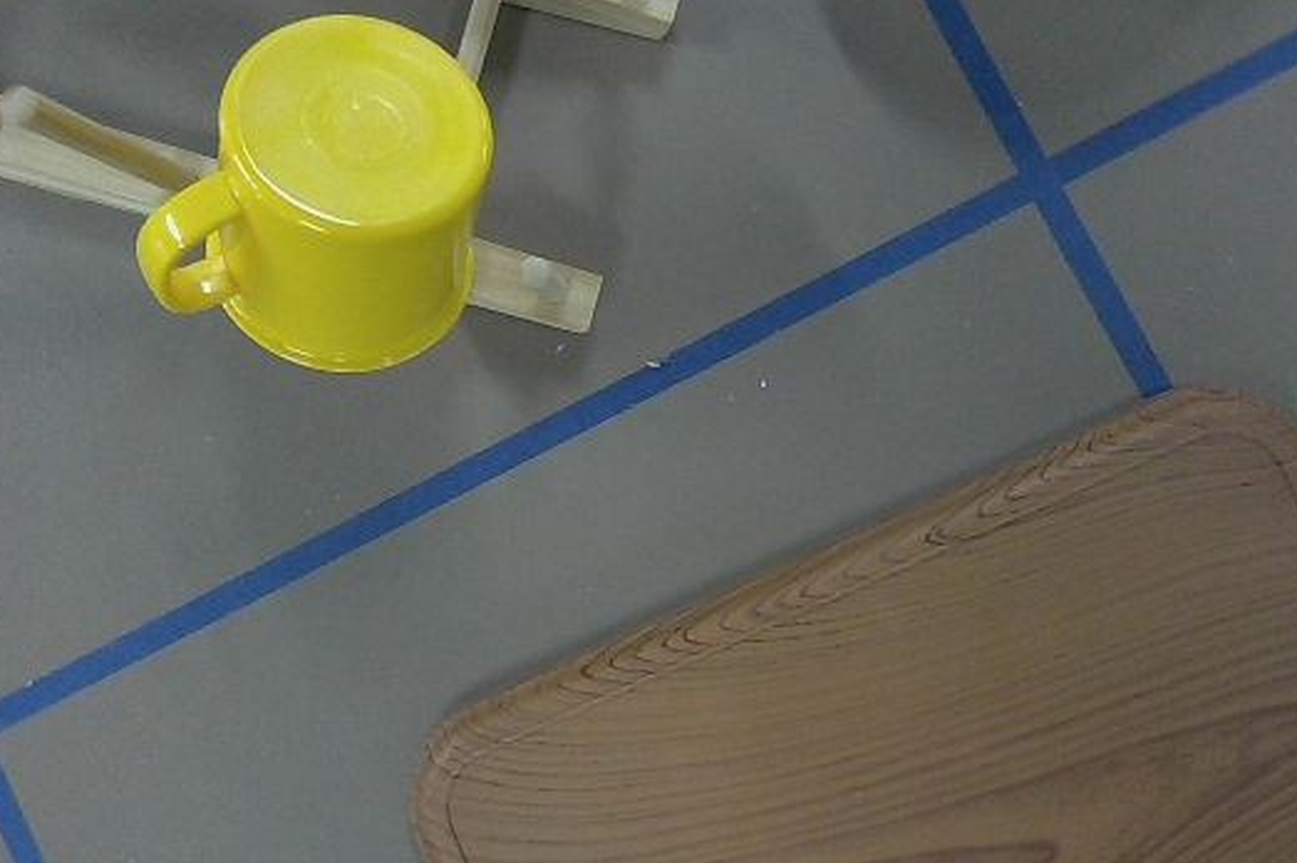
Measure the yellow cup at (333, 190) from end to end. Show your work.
True size: about 9.5 cm
Edge pixels: (268, 347), (403, 27)
Size in pixels = sqrt((403 - 268)^2 + (347 - 27)^2) = 347 px
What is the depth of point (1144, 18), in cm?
36.8
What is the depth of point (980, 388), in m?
0.367
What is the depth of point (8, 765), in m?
0.391
